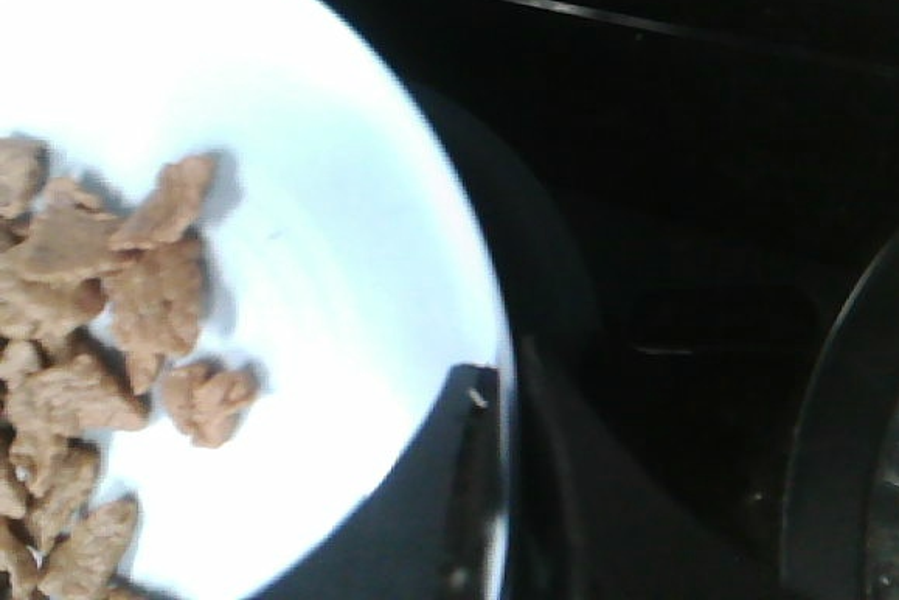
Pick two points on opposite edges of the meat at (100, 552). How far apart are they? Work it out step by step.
Physical size ~ 1.2 cm
Opposite edges: (68, 538), (119, 560)
Size in the image = sqrt((119 - 68)**2 + (560 - 538)**2) = 56 px
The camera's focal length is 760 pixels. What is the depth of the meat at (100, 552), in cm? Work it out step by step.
Distance = focal length * physical size / size in the image = 760 * 1.2 / 56 = 16.3 cm
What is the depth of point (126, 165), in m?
0.163
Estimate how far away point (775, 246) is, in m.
0.145
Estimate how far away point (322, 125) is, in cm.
13.4
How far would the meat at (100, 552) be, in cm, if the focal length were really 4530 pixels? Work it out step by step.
Distance = focal length * physical size / size in the image = 4530 * 1.2 / 56 = 97.1 cm
